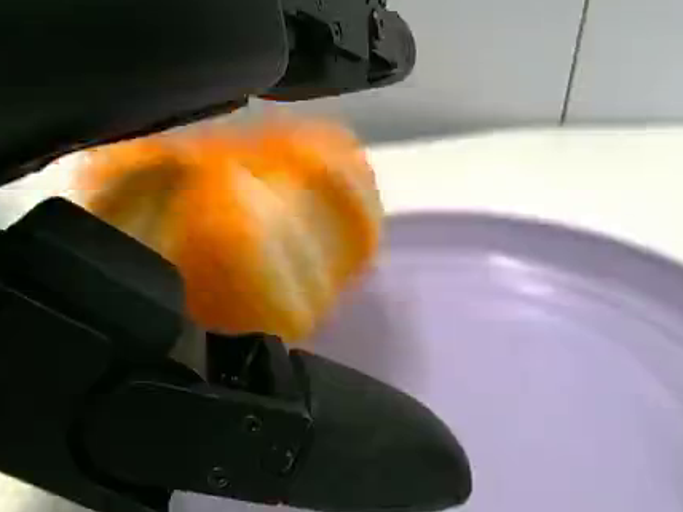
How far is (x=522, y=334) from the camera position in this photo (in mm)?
240

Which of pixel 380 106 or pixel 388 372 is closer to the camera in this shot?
pixel 388 372

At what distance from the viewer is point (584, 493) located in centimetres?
18.1

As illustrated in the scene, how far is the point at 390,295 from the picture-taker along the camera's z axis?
0.26 m

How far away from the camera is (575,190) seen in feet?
1.13

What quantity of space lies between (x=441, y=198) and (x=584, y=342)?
12.6 cm

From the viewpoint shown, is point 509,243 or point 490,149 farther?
point 490,149

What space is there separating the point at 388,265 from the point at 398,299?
0.02m

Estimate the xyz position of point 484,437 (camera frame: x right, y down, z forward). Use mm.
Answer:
(44, 56, 199)

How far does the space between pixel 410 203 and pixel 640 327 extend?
0.13 metres

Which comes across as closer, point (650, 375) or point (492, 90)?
point (650, 375)

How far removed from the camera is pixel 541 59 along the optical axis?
0.40 m

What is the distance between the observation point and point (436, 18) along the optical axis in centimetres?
38.2

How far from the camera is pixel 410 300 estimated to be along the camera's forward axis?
0.26 metres

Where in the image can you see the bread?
(243, 233)

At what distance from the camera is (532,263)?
0.885 feet

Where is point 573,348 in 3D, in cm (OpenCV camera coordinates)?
(8.3, 3.3, 23.2)

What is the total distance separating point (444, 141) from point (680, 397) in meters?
0.23

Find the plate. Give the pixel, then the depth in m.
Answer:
[608,417], 0.205 m
